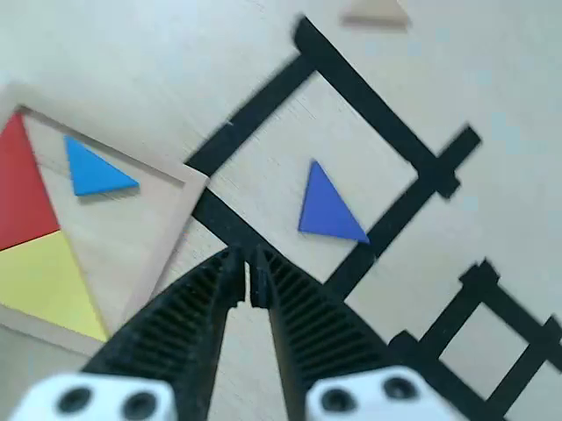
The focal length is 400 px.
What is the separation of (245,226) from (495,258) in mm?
179

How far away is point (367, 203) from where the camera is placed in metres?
0.27

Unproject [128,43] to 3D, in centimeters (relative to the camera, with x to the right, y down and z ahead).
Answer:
(-8.8, -9.6, 23.8)

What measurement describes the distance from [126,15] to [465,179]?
0.799ft

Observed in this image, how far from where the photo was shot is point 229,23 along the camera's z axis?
0.25 metres

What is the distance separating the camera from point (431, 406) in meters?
0.07

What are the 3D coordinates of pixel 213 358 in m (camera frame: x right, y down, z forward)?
(-0.015, 0.038, 0.099)

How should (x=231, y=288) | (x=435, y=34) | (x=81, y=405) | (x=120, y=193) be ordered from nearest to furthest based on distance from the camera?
(x=81, y=405) → (x=231, y=288) → (x=120, y=193) → (x=435, y=34)

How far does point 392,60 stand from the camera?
268 millimetres

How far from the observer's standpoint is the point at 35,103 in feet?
0.74

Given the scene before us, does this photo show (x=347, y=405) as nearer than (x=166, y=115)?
Yes

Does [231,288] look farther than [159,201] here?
No

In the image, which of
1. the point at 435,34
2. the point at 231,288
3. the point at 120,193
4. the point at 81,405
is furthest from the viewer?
the point at 435,34

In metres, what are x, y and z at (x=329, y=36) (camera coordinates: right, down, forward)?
(0.035, -0.109, 0.259)

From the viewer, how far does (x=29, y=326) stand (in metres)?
0.23

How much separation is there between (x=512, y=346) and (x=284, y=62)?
0.25 meters

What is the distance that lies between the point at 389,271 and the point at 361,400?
0.667 feet

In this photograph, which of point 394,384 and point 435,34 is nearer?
point 394,384

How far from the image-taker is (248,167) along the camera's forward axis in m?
0.25

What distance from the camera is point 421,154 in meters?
0.27

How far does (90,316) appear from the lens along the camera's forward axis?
23.1 cm

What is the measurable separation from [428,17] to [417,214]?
13.4cm

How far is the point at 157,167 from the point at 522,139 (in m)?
0.25
